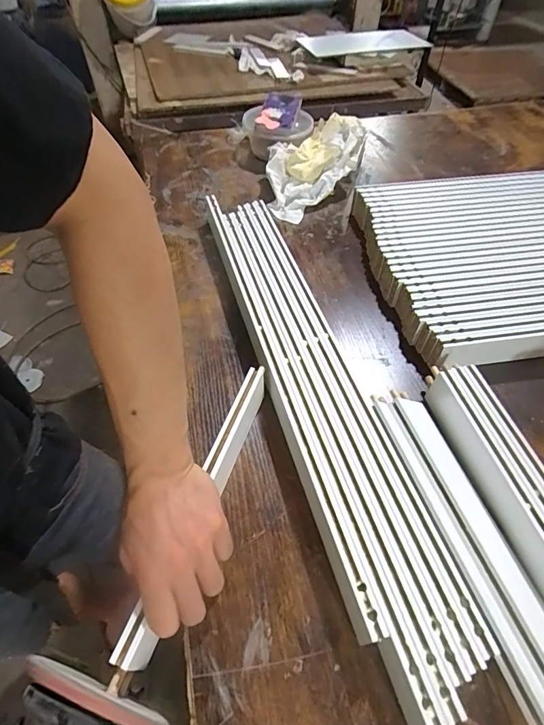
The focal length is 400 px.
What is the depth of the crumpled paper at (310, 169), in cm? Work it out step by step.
Opposite edges: (268, 206), (360, 122)
Real span ~ 24.7 cm
Apparent span = sqrt((360 - 268)**2 + (206 - 122)**2) = 125 px
Distance = focal length * real span / apparent span = 400 * 24.7 / 125 = 79.0 cm
